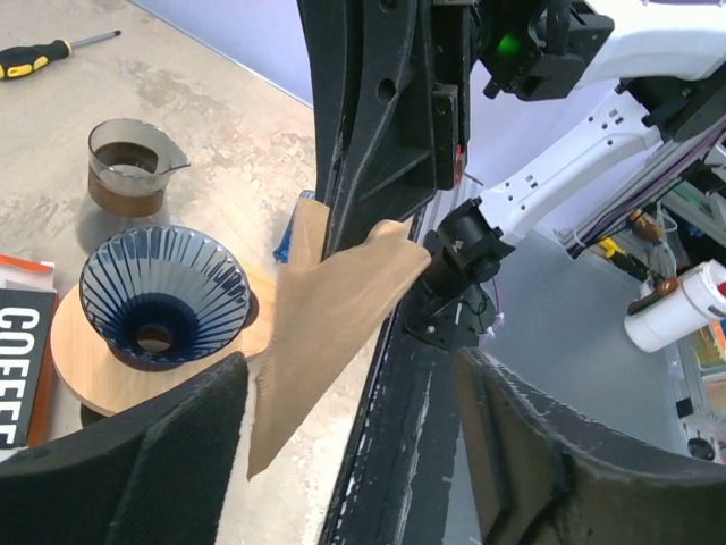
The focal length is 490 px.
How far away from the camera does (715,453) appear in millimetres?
727

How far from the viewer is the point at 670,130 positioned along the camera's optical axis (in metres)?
0.47

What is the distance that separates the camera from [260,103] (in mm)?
760

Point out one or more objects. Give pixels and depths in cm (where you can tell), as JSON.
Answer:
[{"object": "filter", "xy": [328, 325], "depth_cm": 17.6}, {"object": "glass carafe", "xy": [128, 165]}, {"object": "dripper", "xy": [155, 294], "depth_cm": 33.6}]

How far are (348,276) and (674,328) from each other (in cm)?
78.1

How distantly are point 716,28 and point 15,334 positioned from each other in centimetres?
60.0

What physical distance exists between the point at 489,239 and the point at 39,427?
18.09 inches

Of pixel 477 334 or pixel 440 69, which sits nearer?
pixel 440 69

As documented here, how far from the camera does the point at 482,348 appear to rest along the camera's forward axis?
658 mm

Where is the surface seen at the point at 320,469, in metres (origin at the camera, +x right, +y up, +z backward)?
(-0.041, -0.193, -0.477)

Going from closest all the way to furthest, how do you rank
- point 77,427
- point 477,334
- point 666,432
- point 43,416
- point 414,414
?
1. point 43,416
2. point 77,427
3. point 414,414
4. point 477,334
5. point 666,432

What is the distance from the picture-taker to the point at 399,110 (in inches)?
8.50

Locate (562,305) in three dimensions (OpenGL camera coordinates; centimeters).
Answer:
(33.1, -5.5, -79.3)

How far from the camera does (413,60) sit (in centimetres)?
20.5

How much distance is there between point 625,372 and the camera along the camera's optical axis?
76.7 cm

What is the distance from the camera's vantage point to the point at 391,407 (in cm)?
54.7

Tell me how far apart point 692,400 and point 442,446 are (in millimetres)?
509

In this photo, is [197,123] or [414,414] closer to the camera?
[414,414]
